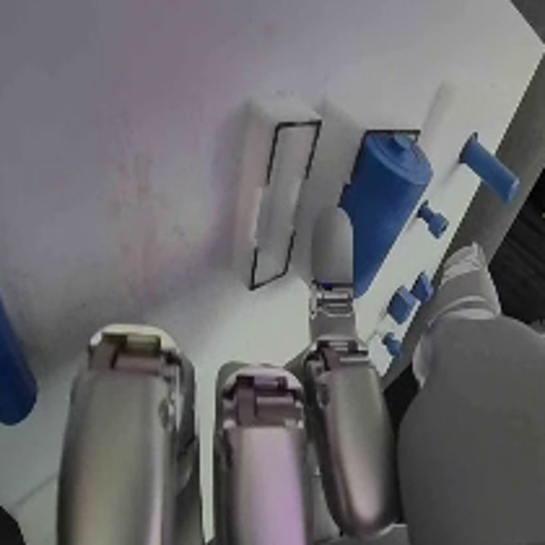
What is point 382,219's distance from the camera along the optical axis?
0.133 m

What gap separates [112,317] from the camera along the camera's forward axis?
11.5cm

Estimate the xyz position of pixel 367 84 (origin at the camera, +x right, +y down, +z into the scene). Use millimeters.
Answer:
(35, -63, 135)

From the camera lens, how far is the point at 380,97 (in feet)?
0.473

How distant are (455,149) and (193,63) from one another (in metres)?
0.183

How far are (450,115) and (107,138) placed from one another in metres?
0.181

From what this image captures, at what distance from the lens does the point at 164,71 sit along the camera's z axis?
0.087 meters

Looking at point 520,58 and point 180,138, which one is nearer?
point 180,138

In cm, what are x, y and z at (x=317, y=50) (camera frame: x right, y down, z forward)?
(1.2, -6.1, 11.3)

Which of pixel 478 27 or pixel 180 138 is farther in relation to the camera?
pixel 478 27

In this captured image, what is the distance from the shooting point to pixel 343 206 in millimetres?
140

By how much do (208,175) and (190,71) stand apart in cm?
2.9

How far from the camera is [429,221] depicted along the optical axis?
0.714ft

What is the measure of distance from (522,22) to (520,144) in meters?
0.189

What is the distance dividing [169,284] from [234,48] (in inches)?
2.59

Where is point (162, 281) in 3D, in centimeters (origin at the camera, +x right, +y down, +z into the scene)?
(-3.9, 0.2, 12.3)

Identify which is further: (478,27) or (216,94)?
(478,27)

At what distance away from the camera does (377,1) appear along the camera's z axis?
0.113 metres

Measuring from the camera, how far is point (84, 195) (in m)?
0.090

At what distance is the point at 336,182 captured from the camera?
0.134 meters

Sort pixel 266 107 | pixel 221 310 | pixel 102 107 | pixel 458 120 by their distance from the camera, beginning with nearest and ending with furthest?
pixel 102 107 < pixel 266 107 < pixel 221 310 < pixel 458 120

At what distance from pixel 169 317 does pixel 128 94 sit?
69 millimetres

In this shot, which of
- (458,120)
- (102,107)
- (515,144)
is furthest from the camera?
(515,144)
